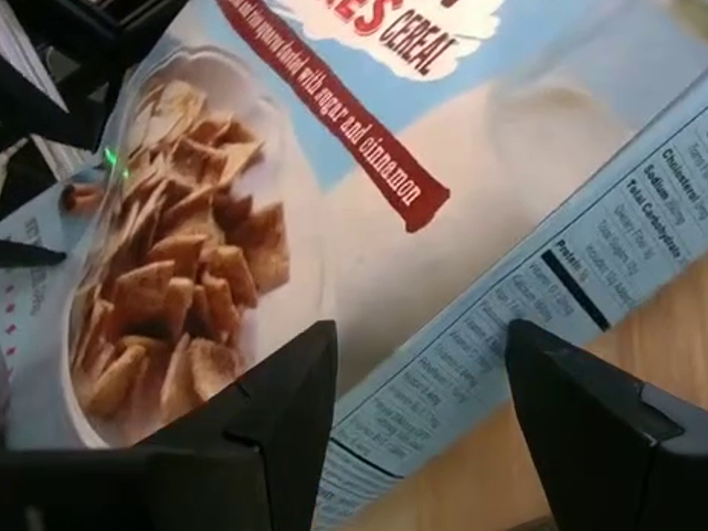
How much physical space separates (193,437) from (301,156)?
0.103 m

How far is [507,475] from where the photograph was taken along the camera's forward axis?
131 millimetres

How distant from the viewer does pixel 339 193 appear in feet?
0.452

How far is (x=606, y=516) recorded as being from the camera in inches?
2.74

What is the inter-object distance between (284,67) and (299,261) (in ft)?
0.222

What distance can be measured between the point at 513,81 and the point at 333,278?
0.214 feet

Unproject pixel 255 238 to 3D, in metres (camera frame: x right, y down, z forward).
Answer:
(-0.029, -0.008, 0.152)

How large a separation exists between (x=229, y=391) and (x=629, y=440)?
55mm

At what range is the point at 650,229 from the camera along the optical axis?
0.101 meters

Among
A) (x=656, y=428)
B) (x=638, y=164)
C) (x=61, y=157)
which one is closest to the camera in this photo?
(x=656, y=428)

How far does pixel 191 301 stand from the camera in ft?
0.522

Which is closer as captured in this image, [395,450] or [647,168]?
[647,168]

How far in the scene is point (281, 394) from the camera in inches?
2.89

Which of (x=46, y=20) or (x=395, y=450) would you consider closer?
(x=395, y=450)

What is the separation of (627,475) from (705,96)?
0.243ft

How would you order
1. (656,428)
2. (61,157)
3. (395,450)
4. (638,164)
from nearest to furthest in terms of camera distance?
(656,428), (638,164), (395,450), (61,157)

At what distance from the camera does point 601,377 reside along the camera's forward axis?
0.078 meters

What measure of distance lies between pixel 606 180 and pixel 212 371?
113 millimetres

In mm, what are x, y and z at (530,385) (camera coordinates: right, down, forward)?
(33, 23, 94)

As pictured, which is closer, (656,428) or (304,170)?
(656,428)

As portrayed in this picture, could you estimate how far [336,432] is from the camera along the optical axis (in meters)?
0.119

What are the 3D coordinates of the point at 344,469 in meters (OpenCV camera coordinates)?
(-0.002, 0.050, 0.125)

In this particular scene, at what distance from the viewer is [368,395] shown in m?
0.115
